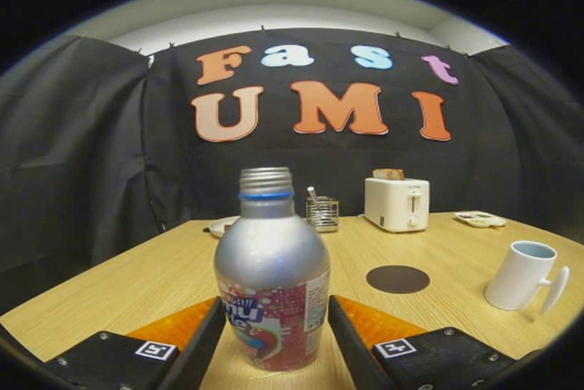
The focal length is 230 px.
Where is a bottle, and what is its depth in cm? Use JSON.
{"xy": [272, 274], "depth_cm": 11.8}
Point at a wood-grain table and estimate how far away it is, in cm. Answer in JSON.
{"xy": [141, 287], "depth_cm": 32.1}
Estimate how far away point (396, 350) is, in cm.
7.0
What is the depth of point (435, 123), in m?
0.675
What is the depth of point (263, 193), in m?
0.125
